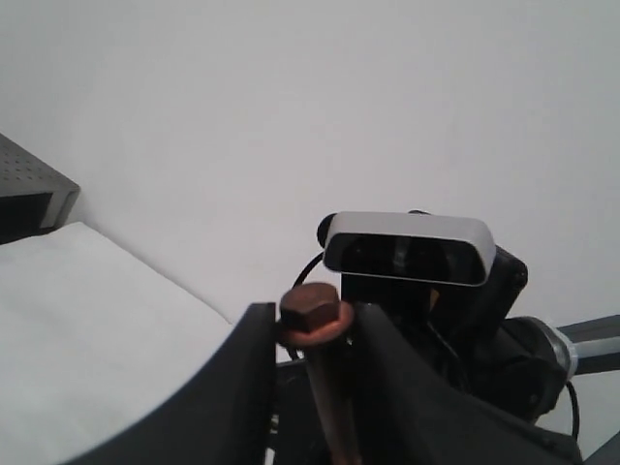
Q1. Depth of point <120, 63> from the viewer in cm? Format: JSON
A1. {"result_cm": 79}

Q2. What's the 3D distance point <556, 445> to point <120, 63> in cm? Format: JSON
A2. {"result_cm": 80}

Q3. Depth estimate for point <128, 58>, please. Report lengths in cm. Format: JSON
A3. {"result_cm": 78}

